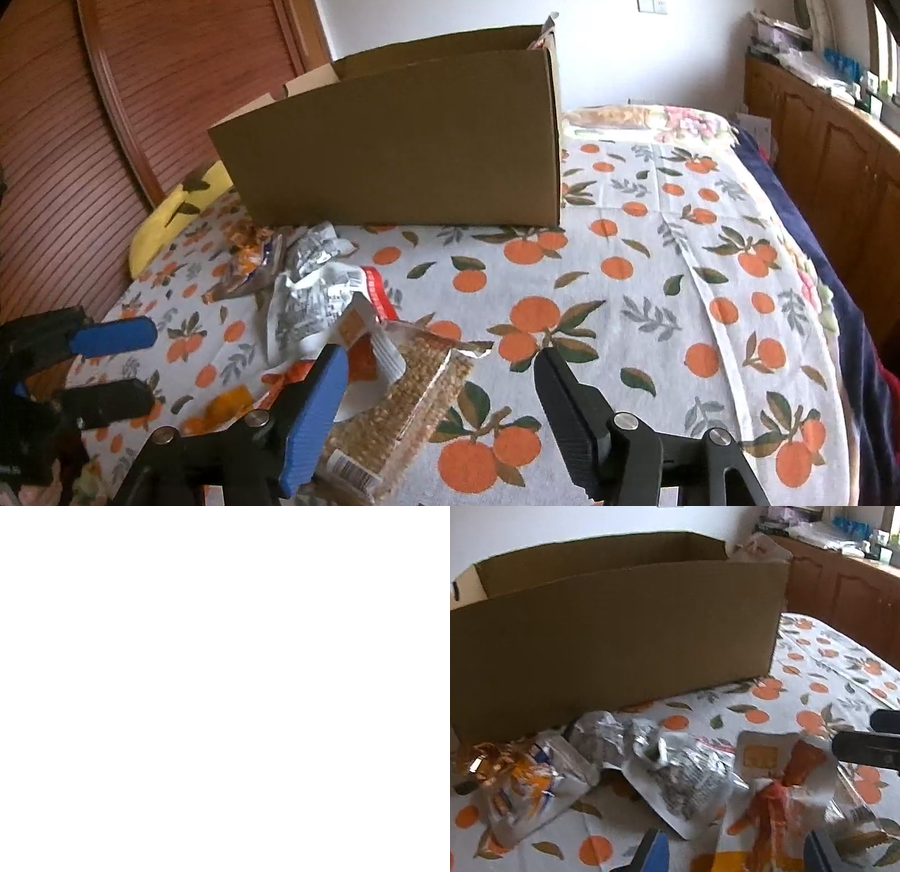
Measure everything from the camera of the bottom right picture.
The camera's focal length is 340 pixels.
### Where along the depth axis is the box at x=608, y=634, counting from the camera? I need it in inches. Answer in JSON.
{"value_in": 9.9}

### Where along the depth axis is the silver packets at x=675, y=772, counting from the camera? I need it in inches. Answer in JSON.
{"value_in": 8.0}

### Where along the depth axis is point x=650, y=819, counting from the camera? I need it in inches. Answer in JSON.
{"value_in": 7.8}

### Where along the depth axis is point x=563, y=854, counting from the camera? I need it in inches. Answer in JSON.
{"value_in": 6.9}

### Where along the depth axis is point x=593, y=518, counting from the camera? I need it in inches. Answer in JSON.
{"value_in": 69.3}

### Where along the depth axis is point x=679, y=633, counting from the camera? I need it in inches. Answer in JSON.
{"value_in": 10.9}

